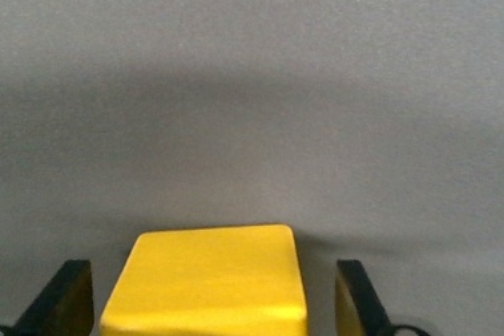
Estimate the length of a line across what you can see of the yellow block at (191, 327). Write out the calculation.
Real size ≈ 4.8 cm
Opposite edges: (102, 333), (306, 321)
Size in pixels = √((306 - 102)² + (333 - 321)²) = 204 px
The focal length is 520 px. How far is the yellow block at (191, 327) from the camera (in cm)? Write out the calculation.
Depth = focal length · real size / size in pixels = 520 · 4.8 / 204 = 12.2 cm
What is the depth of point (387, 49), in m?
0.157
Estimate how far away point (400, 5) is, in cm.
15.5
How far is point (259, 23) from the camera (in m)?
0.156
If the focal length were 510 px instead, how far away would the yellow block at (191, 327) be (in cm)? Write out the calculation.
Depth = focal length · real size / size in pixels = 510 · 4.8 / 204 = 12.0 cm
